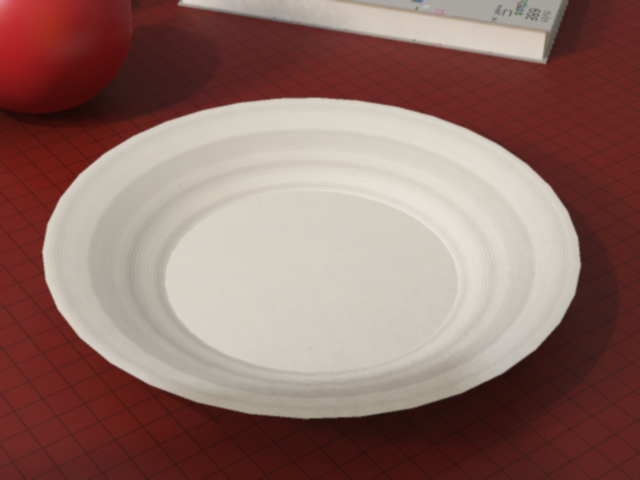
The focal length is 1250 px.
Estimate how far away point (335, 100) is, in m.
0.470
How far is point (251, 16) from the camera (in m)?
0.572
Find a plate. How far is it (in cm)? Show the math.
Location: (311, 258)
Endpoints: (43, 258), (579, 258)
Size in the image = 579 - 43 = 536 px
Physical size: about 16.7 cm
Depth = focal length * physical size / size in the image = 1250 * 16.7 / 536 = 38.9 cm
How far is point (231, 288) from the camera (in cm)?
40.6
